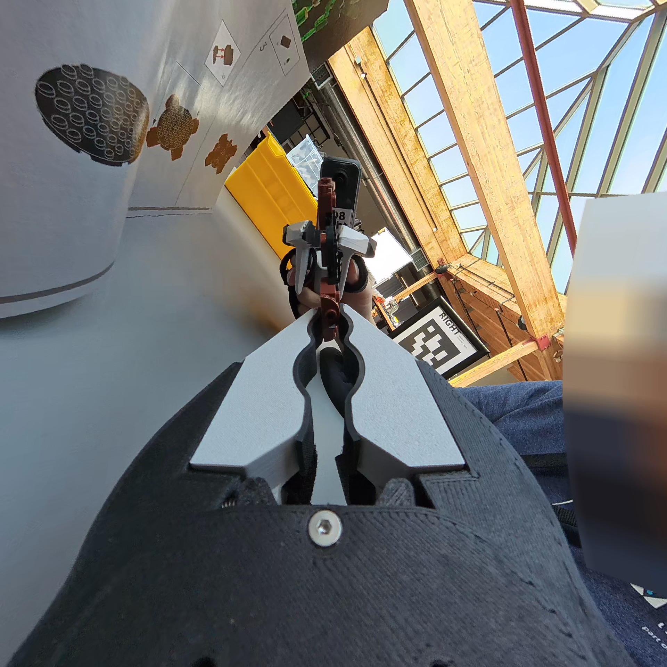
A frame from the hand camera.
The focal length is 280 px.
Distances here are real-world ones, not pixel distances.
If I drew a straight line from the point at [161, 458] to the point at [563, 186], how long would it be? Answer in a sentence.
The real-world distance between the point at [161, 458] and the point at [563, 186] is approximately 545.0 cm.

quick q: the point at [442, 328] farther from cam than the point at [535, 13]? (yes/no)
no

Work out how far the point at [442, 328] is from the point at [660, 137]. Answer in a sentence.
The vector from the point at [442, 328] to the point at [660, 137] has a length of 559.3 cm.

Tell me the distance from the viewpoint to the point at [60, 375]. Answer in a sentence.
The distance from the camera to the point at [60, 375] is 10.4 cm.

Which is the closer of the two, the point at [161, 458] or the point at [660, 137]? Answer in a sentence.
Comparing how far the point at [161, 458] and the point at [660, 137] are from the camera, the nearer is the point at [161, 458].

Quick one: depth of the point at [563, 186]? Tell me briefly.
The depth at the point at [563, 186] is 390.8 cm.

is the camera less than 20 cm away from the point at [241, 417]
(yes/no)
yes

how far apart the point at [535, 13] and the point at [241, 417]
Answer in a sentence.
A straight line from the point at [535, 13] to the point at [241, 417] would be 695.3 cm long.

